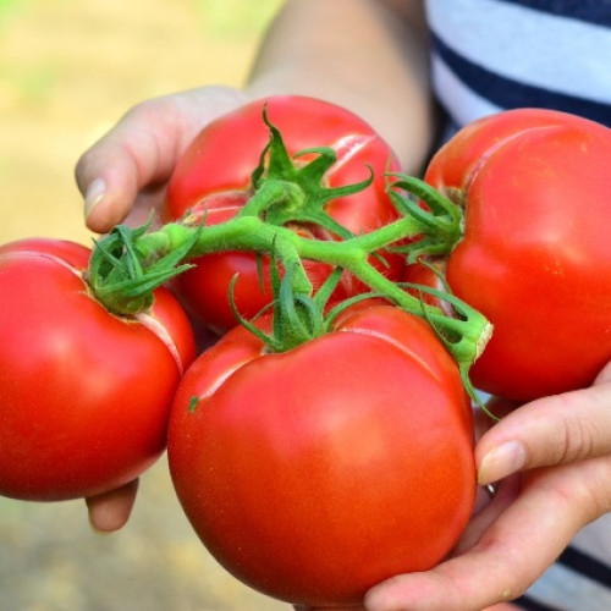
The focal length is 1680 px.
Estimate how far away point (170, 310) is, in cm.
50.0
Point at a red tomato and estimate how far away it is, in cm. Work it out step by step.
Pixel: (325, 457)
Endpoints: (176, 486), (469, 428)
Size in the image = √((469 - 176)² + (486 - 428)²) = 299 px
Real size ≈ 8.0 cm
Distance = focal length × real size / size in the image = 1680 × 8.0 / 299 = 44.9 cm
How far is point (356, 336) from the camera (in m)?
0.453
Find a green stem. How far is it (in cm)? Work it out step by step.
Pixel: (331, 253)
Endpoints: (141, 236), (485, 319)
Size in the image = √((485 - 141)² + (319 - 236)²) = 354 px
Real size ≈ 10.1 cm
Distance = focal length × real size / size in the image = 1680 × 10.1 / 354 = 47.9 cm
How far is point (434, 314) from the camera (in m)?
0.469
